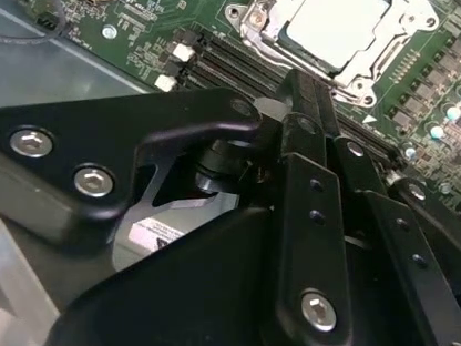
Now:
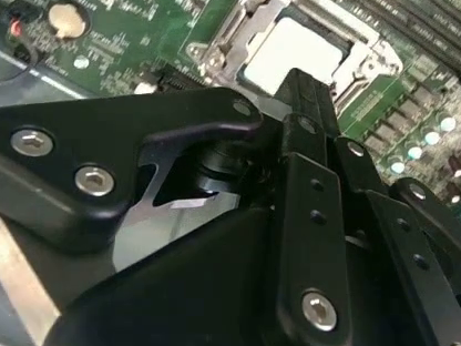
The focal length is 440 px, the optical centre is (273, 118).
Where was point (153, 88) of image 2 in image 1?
[190, 52]
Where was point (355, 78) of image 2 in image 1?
[394, 35]
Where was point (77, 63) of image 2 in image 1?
[105, 33]
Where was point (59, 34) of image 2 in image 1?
out of view
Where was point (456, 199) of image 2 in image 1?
out of view
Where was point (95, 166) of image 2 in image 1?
on the gripper
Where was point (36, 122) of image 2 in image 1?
on the gripper
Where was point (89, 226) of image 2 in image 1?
on the gripper
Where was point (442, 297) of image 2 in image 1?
on the gripper
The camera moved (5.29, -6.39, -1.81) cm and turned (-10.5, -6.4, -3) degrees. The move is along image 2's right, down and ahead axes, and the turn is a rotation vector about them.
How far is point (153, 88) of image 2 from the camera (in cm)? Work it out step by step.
In image 1: (190, 52)
Lens distortion: small
Without the rotation = (190, 52) rotated by (10.5, 6.4, 3) degrees = (243, -35)
Disparity in y = -35 − 88 = -123 px
Pixels from centre = -35 − 118 = -153 px
Depth = (focal length × move down − pixels from centre × move ahead) / disparity = (440 × (-6.39) − (-153) × (-1.81)) / (-123) = (-2811.6 − 276.93) / (-123) = -3088.53 / (-123) = 25.1 cm
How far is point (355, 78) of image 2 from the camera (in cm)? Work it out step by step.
In image 1: (394, 35)
Lens distortion: small
Without the rotation = (394, 35) rotated by (10.5, 6.4, 3) degrees = (464, -49)
Disparity in y = -49 − 78 = -127 px
Pixels from centre = -49 − 118 = -167 px
Depth = (focal length × move down − pixels from centre × move ahead) / disparity = (440 × (-6.39) − (-167) × (-1.81)) / (-127) = (-2811.6 − 302.27) / (-127) = -3113.87 / (-127) = 24.5 cm
